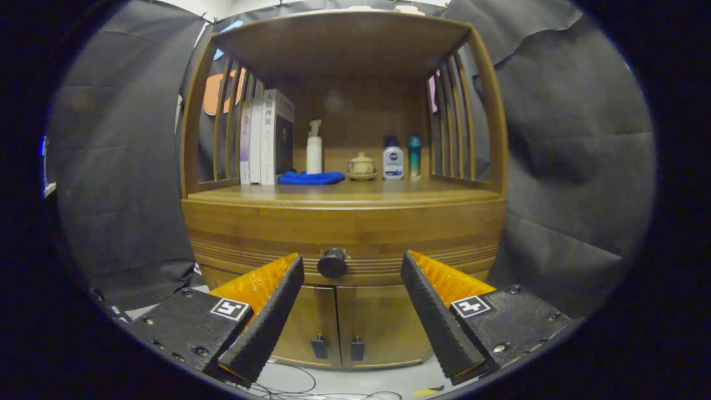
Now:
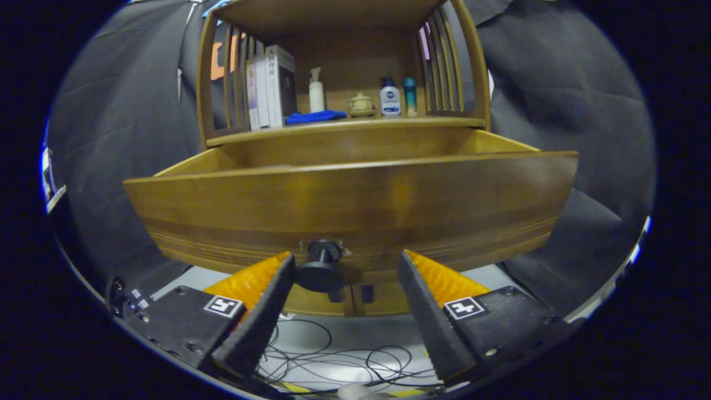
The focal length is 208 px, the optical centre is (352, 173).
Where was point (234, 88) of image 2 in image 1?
[226, 133]
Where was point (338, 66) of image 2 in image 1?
[340, 119]
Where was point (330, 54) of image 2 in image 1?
[332, 104]
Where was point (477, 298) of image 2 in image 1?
on the gripper
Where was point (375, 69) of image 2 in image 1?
[379, 126]
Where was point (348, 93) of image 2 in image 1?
[348, 152]
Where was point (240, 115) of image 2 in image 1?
[230, 165]
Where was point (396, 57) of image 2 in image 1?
[402, 112]
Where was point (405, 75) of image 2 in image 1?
[410, 133]
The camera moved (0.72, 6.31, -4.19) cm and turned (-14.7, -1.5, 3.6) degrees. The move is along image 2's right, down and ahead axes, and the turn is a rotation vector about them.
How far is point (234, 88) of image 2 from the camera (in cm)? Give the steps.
Same point in image 1: (226, 133)
Lens distortion: too large to triangulate
Depth ≈ 43.2 cm
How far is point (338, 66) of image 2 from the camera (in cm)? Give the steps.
Same point in image 1: (340, 119)
Lens distortion: too large to triangulate
Depth ≈ 58.4 cm
